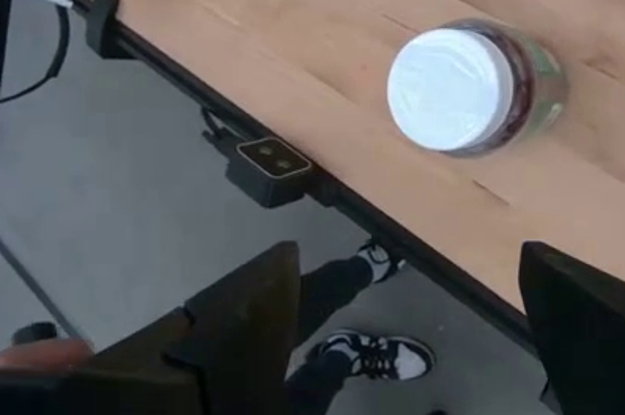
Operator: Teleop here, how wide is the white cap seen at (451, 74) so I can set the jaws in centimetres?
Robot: 5.1
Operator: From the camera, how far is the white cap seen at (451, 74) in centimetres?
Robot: 20.2
